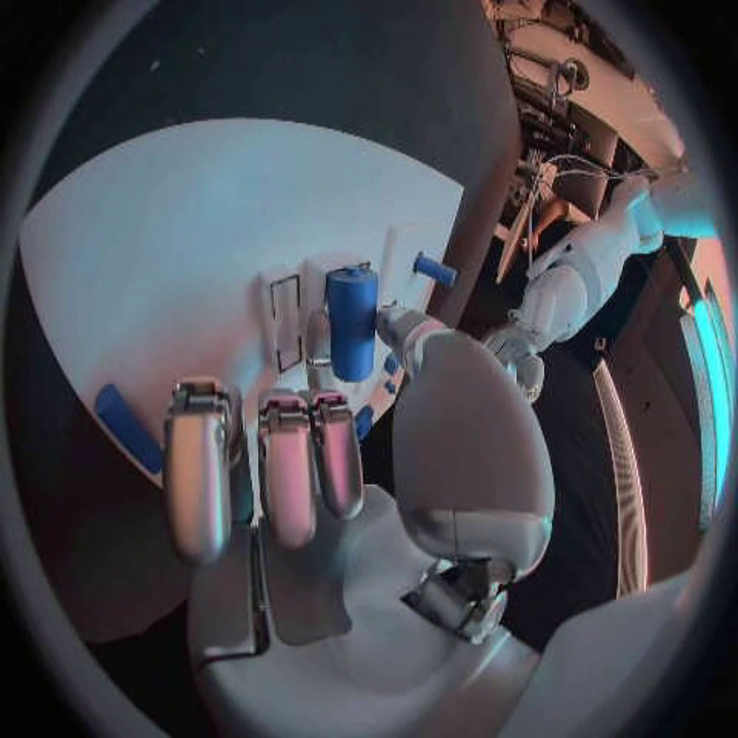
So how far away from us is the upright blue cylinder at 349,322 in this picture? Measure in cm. 12.1
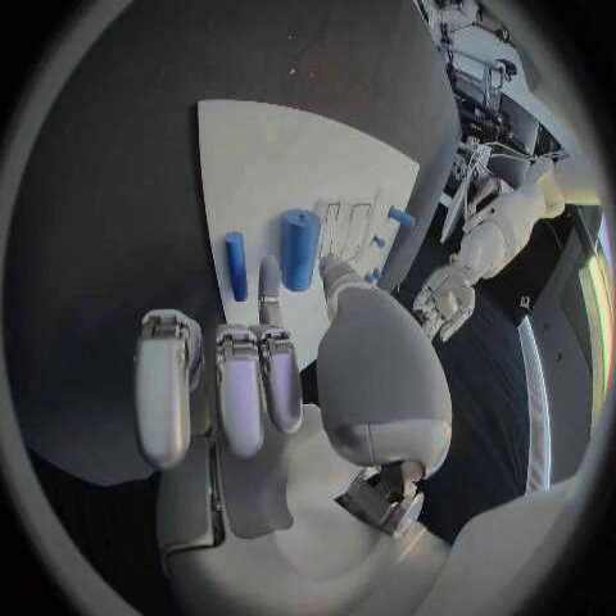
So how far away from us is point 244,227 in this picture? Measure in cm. 13.0
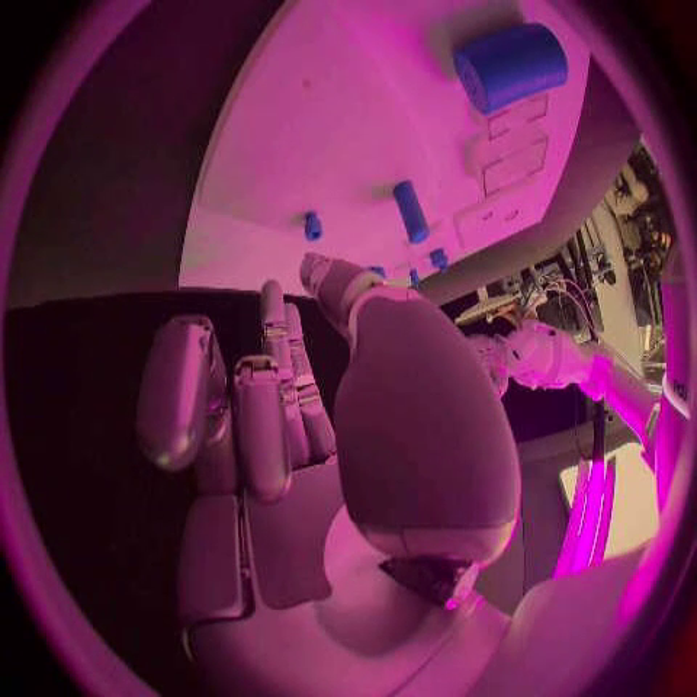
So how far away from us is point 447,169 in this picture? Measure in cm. 12.5
